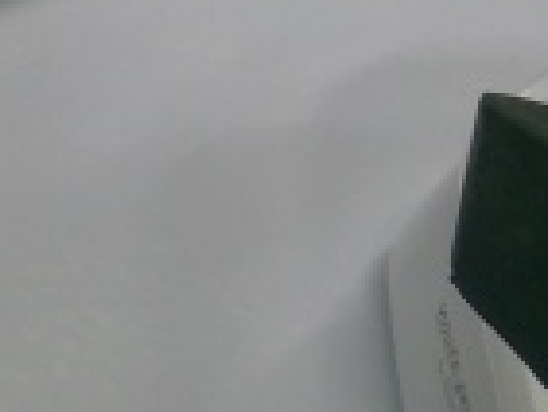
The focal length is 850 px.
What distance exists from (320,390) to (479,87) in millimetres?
98

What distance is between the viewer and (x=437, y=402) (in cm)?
17.6

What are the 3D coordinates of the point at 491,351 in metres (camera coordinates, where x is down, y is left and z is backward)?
(0.024, -0.034, -0.149)

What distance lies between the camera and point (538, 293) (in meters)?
0.099

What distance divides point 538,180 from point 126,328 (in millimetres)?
119

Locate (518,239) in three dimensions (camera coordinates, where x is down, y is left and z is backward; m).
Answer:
(0.004, -0.026, -0.101)

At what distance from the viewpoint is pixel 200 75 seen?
0.740 ft

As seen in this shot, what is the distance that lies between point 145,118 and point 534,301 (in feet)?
0.447

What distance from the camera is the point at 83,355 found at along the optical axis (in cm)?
19.0

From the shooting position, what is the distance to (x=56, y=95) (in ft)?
0.701

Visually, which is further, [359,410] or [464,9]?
[464,9]

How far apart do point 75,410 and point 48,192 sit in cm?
5.3

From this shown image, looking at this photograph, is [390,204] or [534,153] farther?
[390,204]

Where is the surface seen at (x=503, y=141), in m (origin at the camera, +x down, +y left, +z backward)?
(-0.007, -0.025, -0.103)

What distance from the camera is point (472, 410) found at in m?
0.159

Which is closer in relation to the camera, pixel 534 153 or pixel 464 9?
pixel 534 153

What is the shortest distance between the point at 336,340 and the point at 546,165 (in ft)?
0.379

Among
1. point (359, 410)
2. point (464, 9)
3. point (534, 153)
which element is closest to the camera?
point (534, 153)

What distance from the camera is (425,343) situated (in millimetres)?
182

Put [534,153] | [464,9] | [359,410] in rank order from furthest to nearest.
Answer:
[464,9] > [359,410] > [534,153]

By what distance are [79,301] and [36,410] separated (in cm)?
2.7

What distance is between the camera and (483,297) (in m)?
0.107

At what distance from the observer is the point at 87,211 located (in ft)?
0.666
